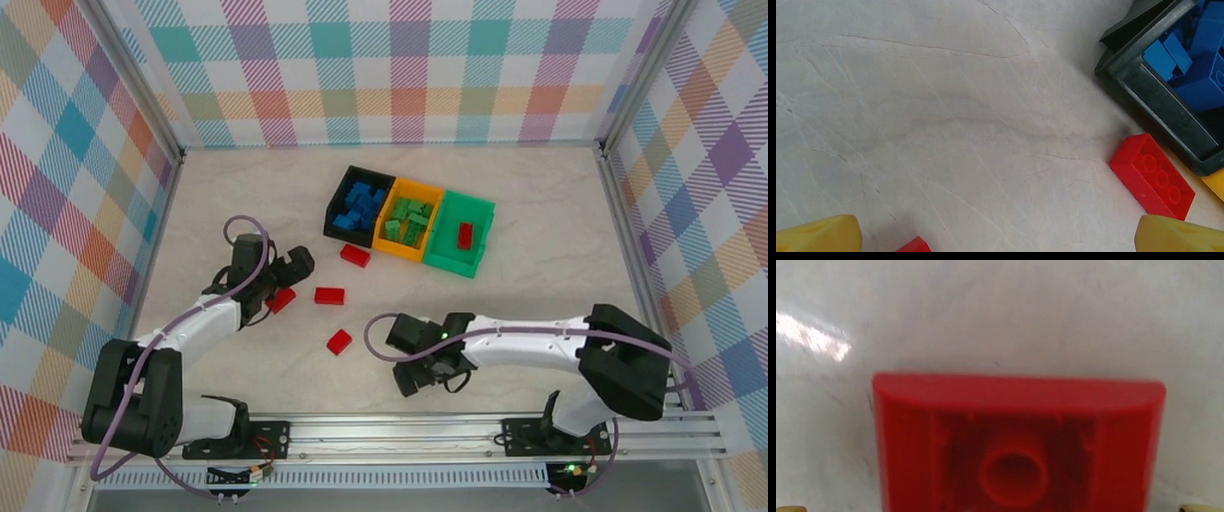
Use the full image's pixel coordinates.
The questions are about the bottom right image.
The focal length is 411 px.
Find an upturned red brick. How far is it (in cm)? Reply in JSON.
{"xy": [1016, 459], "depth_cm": 8.3}
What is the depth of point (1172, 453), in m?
0.098
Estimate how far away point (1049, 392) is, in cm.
8.1
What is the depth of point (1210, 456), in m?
0.097
